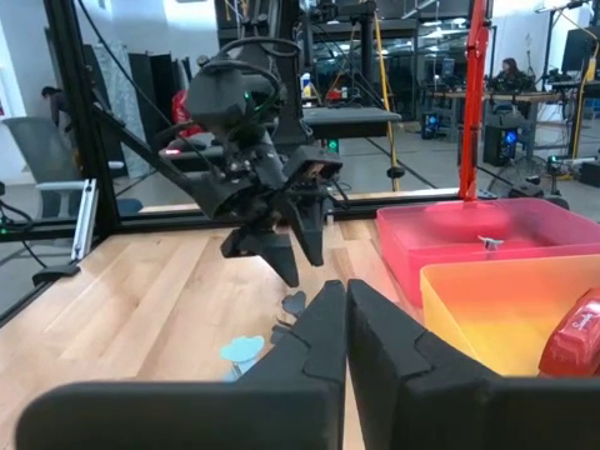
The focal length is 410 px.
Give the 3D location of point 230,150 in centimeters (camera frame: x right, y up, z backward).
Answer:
(-7.5, 8.0, -44.0)

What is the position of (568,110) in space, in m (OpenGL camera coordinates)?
(2.538, 1.082, -3.750)

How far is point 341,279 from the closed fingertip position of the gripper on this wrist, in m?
0.432

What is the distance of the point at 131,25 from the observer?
473.8 centimetres

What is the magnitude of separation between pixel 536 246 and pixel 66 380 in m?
0.614

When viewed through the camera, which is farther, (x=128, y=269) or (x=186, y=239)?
(x=186, y=239)

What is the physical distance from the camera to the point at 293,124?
27.80 inches

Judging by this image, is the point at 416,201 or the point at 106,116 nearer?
the point at 106,116

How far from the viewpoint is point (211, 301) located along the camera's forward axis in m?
0.502

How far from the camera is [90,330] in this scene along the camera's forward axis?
1.491 ft

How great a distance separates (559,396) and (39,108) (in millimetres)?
5067

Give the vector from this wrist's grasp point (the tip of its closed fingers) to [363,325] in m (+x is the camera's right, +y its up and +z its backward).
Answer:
(0.000, -0.001, 0.028)

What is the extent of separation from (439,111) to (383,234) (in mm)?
5545

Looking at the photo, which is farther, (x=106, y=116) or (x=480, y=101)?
(x=106, y=116)

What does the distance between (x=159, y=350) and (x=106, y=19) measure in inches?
210.54

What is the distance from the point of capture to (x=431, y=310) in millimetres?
367

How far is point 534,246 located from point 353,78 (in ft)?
4.805

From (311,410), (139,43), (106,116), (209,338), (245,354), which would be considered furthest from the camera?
(139,43)

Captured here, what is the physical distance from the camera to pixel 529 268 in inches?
16.06

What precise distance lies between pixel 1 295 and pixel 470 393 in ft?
2.329

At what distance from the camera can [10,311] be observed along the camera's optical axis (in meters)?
0.504

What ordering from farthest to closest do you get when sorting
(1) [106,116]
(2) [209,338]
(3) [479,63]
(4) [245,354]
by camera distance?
1. (1) [106,116]
2. (3) [479,63]
3. (2) [209,338]
4. (4) [245,354]

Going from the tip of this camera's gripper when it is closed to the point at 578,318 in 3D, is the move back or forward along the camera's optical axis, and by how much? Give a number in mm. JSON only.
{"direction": "forward", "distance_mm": 205}

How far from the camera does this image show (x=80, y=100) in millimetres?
682

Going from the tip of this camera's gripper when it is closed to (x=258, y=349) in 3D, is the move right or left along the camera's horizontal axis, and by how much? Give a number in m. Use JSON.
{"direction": "left", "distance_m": 0.048}

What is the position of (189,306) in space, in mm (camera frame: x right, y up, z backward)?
(-134, -99, -492)

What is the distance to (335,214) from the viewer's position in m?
0.762
